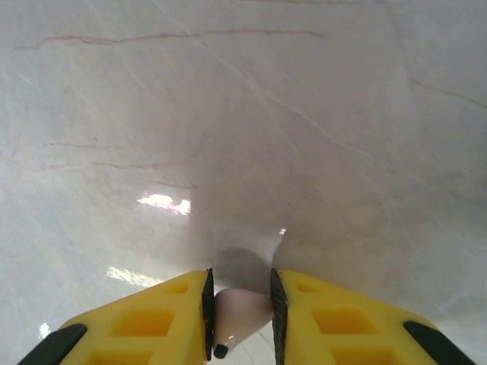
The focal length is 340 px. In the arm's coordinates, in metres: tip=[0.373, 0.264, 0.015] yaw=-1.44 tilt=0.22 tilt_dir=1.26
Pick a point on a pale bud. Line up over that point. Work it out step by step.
Pale bud: at (243, 315)
Spot straight below the gripper: (242, 287)
Error right in the picture ≈ 0.002 m
Error up in the picture ≈ -0.002 m
Picture right, in the arm's axes = (cos(yaw), sin(yaw)) = (cos(-1.44), sin(-1.44)) = (0.130, -0.991)
Picture up, in the arm's axes = (-sin(yaw), cos(yaw)) = (0.991, 0.130)
Move = error right × picture right + error up × picture up = 0.002 × (0.130, -0.991) + (-0.002) × (0.991, 0.130) = (-0.002, -0.002) m
Target = tip + move = (0.373, 0.264) + (-0.002, -0.002) = (0.371, 0.262) m
Length of the move = √((-0.002)² + (-0.002)²) = 0.003 m
Already lined up (within 0.02 m)? 0.003 < 0.02, so yes
